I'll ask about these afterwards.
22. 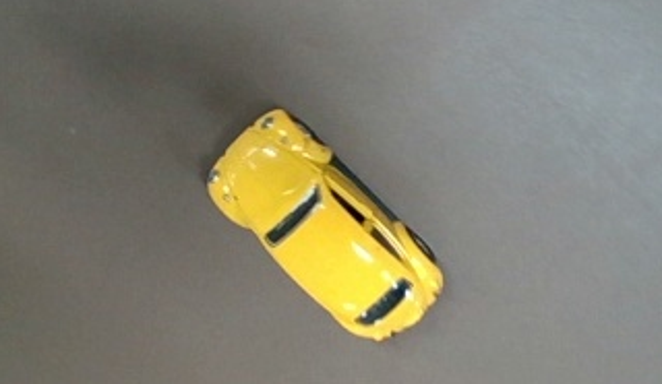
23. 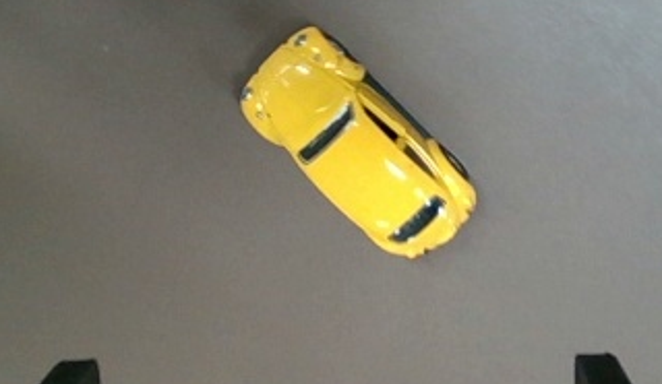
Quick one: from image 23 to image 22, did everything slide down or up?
Down.
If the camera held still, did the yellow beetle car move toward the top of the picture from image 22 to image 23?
Yes.
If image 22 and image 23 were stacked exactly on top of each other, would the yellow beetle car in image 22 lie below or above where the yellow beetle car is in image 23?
Below.
